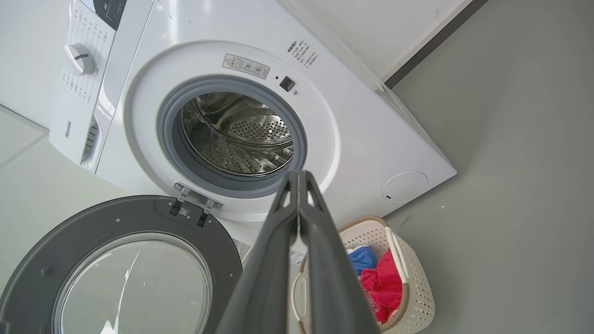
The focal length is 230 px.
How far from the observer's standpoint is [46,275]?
416 millimetres

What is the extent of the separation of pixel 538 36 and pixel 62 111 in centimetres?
118.5

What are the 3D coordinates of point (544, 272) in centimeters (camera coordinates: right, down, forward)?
(42.3, 18.5, 36.3)

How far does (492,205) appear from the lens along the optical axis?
48.2 cm

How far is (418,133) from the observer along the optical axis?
1.586 feet

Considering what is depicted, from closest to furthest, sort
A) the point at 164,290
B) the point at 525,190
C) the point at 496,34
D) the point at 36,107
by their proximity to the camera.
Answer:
the point at 525,190
the point at 164,290
the point at 496,34
the point at 36,107

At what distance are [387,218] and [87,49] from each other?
0.799 meters

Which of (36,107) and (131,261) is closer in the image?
(131,261)

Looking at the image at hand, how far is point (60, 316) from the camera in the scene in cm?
40.9

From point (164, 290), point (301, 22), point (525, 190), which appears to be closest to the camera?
point (301, 22)

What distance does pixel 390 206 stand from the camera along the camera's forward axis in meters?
0.625

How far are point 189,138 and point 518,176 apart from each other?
784mm

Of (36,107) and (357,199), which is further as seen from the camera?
(36,107)

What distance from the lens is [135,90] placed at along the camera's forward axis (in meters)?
0.448

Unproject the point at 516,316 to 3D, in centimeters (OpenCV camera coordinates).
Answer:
(37.6, 25.9, 36.5)

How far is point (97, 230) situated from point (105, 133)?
0.702ft

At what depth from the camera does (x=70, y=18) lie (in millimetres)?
376

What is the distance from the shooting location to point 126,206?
0.529m

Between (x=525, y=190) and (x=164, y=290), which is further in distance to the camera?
(x=164, y=290)

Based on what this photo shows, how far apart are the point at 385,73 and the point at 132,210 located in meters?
1.009

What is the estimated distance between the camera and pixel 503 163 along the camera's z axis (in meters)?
0.502

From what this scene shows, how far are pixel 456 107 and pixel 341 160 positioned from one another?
1.455 feet

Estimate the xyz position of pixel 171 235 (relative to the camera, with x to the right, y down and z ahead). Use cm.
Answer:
(-30.2, 17.5, 55.7)
